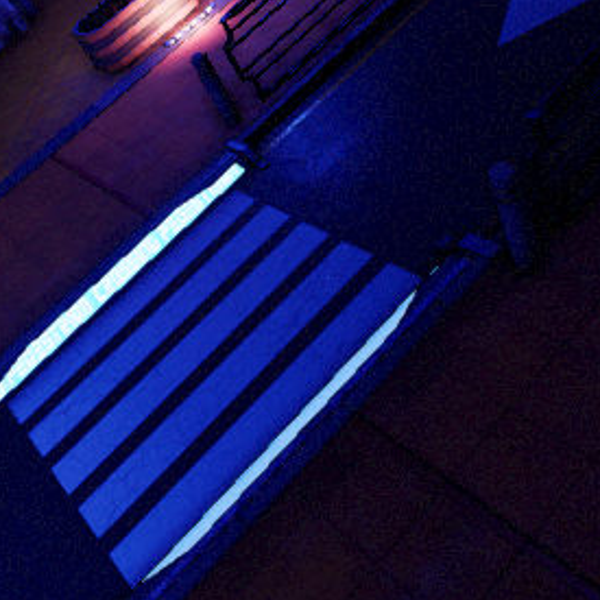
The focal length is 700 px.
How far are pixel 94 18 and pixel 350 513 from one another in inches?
412

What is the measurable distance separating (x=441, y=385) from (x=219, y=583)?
2.32 metres

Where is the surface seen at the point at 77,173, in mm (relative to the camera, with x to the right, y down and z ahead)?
(-3412, -1928, 10641)

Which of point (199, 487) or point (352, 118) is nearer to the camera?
point (199, 487)

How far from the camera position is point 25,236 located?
10.0m

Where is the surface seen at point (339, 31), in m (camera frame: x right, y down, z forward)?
(0.55, -3.82, 10.01)

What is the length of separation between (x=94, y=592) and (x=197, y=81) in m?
7.76

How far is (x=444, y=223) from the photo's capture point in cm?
704

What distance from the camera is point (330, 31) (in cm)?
999

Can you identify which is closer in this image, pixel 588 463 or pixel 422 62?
pixel 588 463

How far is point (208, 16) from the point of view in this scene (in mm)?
12359

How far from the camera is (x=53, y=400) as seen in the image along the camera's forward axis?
306 inches

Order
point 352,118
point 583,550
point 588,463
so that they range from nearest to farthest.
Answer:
point 583,550 → point 588,463 → point 352,118

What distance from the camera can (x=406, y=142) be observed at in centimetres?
811

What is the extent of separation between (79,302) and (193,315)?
5.58 ft

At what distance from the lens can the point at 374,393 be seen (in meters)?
5.83

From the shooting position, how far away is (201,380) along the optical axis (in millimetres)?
7019

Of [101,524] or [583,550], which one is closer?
[583,550]

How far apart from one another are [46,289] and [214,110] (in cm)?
351

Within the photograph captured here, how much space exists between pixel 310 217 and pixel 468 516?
410 centimetres

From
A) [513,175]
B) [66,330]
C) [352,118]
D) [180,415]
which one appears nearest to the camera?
[513,175]

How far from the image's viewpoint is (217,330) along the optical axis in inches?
291

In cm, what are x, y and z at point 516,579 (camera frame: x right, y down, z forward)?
(138, 179, 446)
